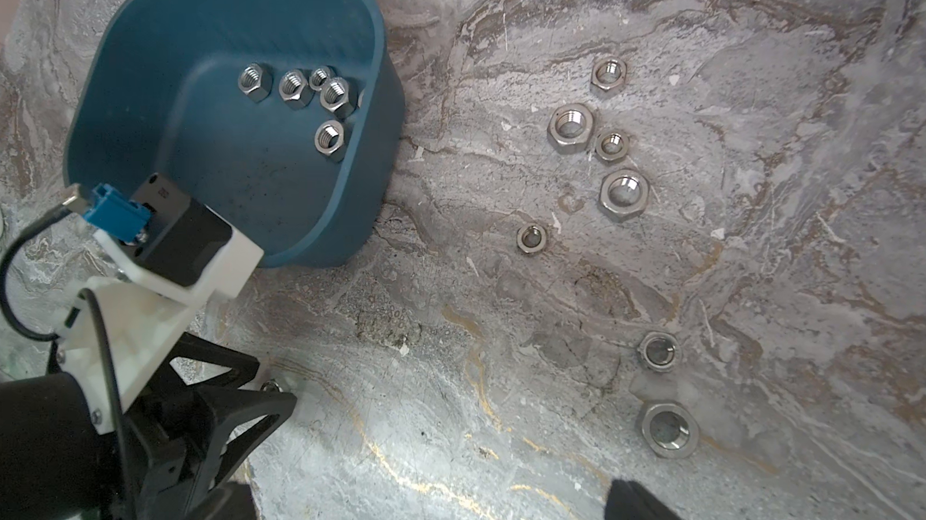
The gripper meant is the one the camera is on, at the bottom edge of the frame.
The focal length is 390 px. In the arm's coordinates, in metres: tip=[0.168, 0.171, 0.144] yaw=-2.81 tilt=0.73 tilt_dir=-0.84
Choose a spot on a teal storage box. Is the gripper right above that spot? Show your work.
Teal storage box: at (188, 119)
Spot straight below the gripper: (513, 424)
Error right in the picture ≈ -0.274 m
Error up in the picture ≈ 0.225 m
Picture right, in the arm's axes = (cos(yaw), sin(yaw)) = (cos(-2.81), sin(-2.81)) = (-0.946, -0.326)
Picture up, in the arm's axes = (-sin(yaw), cos(yaw)) = (0.326, -0.946)
Move = error right * picture right + error up * picture up = -0.274 * (-0.946, -0.326) + 0.225 * (0.326, -0.946) = (0.333, -0.124) m
New position = tip + move = (0.168, 0.171) + (0.333, -0.124) = (0.501, 0.047) m
Distance to move = sqrt(0.333^2 + (-0.124)^2) = 0.355 m
Lined up (within 0.02 m)? 0.355 >= 0.02, so no
